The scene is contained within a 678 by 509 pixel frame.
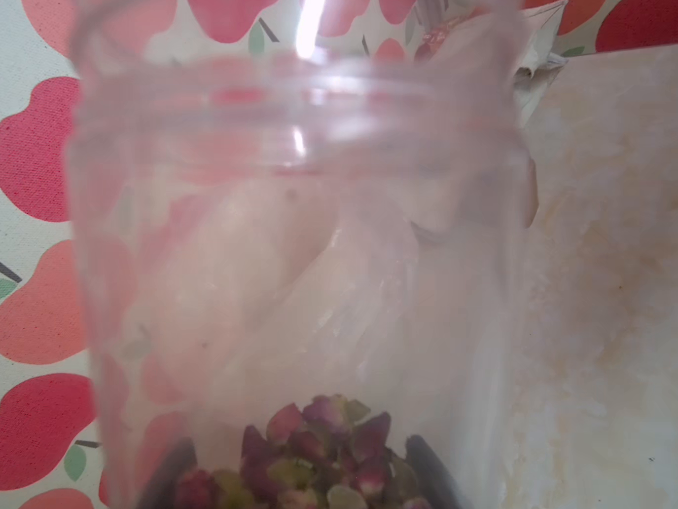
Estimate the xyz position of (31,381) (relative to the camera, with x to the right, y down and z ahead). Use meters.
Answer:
(-0.448, 0.173, 0.426)

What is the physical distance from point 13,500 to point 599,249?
874mm

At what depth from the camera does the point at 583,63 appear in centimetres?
60.8

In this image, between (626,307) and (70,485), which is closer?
(626,307)

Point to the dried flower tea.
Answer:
[321,467]

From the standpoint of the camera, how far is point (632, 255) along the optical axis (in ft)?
1.34

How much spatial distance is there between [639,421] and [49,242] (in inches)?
27.15

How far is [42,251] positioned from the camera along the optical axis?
40.7cm

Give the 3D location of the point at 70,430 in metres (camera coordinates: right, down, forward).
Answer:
(-0.430, 0.264, 0.475)

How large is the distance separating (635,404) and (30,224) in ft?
2.30

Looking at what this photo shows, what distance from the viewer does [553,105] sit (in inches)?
23.10

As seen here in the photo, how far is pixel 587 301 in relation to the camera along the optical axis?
0.40m

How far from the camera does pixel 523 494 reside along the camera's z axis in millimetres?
329

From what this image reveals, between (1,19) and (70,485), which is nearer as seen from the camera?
(1,19)

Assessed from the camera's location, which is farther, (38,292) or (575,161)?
(575,161)

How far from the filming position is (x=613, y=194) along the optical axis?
45.7 cm

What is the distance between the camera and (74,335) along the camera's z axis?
45.4cm

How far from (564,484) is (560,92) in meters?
0.54
